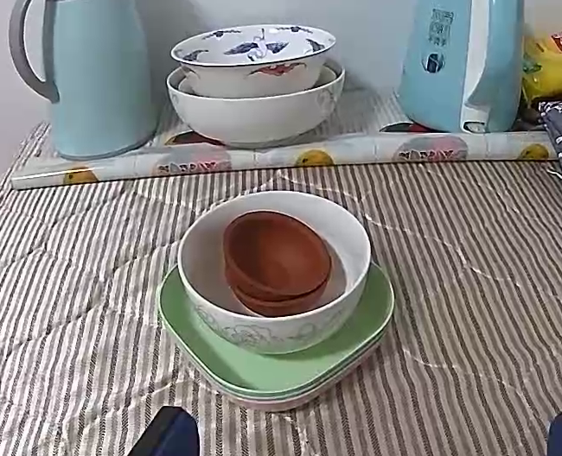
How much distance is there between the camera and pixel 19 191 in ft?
1.782

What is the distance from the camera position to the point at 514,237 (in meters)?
0.454

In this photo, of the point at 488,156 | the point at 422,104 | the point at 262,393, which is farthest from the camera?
the point at 422,104

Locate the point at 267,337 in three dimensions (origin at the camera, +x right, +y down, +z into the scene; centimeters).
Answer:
(-0.8, 6.3, 30.3)

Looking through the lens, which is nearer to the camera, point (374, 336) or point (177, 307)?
point (374, 336)

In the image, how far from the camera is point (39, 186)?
53.9 cm

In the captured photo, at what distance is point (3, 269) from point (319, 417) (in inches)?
12.73

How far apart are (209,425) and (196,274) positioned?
96mm

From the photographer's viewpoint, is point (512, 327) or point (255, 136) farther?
point (255, 136)

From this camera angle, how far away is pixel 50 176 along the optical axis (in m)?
0.535

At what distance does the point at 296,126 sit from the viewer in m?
0.535

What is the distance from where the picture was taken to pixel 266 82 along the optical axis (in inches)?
20.07

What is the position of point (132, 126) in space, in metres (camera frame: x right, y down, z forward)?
(-0.170, -0.115, 0.582)

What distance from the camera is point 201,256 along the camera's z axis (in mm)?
347

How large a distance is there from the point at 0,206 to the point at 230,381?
14.11 inches

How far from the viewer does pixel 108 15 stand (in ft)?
1.655

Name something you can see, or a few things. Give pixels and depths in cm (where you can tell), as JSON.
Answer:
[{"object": "light-blue thermos jug", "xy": [89, 46], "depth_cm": 50.9}, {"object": "striped quilted tablecloth", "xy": [469, 365], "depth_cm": 34.3}, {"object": "light-blue electric kettle", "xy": [465, 54], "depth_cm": 52.8}, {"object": "large white bowl", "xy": [253, 110], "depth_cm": 50.4}, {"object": "blue-and-white painted bowl", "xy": [253, 59]}]

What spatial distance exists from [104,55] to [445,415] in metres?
0.471
